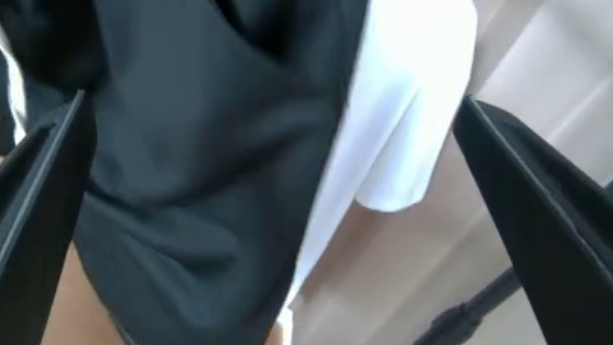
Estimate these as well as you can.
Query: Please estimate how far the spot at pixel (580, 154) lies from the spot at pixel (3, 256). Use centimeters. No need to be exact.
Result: about 73 cm
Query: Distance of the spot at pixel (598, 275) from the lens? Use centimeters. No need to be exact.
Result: about 10 cm
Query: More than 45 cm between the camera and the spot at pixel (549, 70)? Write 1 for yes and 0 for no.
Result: 1
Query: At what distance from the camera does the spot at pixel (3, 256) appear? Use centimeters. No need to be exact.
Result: about 9 cm
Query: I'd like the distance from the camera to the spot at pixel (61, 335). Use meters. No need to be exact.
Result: about 1.12 m
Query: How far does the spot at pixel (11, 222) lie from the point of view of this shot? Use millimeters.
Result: about 93 mm
